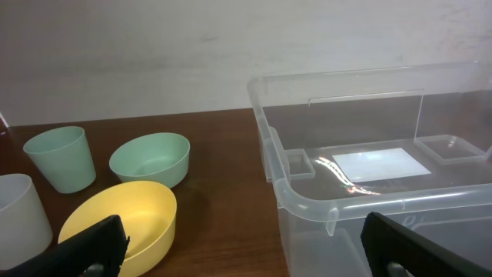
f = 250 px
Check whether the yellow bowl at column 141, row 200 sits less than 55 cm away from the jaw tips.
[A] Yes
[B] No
A

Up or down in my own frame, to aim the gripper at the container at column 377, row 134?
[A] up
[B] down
B

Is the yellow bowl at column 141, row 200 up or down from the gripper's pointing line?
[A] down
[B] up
A

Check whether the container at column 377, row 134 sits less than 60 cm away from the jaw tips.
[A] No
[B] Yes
B

